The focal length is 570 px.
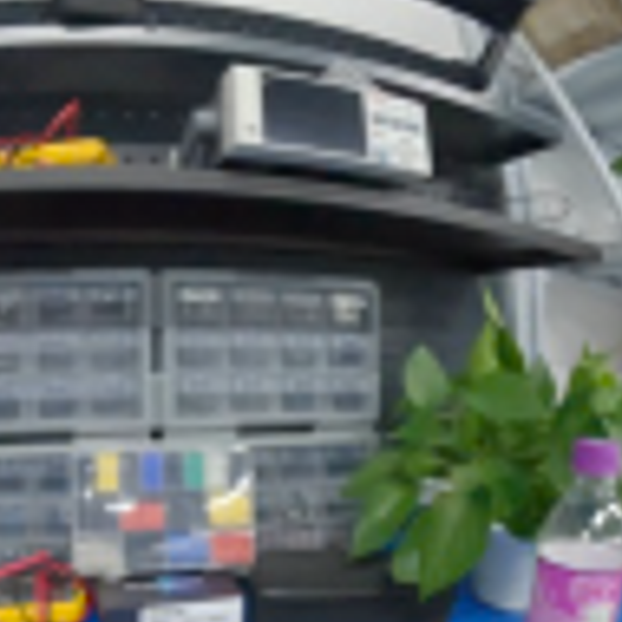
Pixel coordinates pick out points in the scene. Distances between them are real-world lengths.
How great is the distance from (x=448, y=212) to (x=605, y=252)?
19.57 inches

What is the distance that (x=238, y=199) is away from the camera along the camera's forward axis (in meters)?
0.561

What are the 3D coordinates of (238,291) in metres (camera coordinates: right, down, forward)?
(-0.081, -0.023, 0.657)

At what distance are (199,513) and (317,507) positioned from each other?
0.583 ft

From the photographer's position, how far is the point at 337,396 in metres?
0.703

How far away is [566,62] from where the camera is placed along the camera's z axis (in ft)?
3.207

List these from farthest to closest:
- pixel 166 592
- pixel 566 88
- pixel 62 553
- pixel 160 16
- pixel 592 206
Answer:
pixel 592 206, pixel 566 88, pixel 160 16, pixel 62 553, pixel 166 592

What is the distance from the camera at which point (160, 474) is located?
1.842 ft

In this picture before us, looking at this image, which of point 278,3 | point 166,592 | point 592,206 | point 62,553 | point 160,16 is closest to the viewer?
point 166,592

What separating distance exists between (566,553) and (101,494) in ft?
1.469

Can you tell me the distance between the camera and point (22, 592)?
468mm

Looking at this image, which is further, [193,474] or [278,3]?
[278,3]

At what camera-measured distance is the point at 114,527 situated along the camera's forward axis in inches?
20.67

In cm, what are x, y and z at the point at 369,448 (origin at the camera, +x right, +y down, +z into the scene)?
(7.8, 17.0, 71.7)

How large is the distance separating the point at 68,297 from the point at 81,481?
19.9 cm

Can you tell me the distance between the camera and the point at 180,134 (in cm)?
83.2

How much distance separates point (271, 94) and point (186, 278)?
234mm

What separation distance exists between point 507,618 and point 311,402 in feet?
1.143

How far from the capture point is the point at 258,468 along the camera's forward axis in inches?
25.69

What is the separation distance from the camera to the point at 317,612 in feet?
1.641

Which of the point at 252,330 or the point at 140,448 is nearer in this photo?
the point at 140,448

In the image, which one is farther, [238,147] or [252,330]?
[252,330]

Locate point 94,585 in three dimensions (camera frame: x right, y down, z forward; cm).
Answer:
(-22.1, 28.5, 51.9)
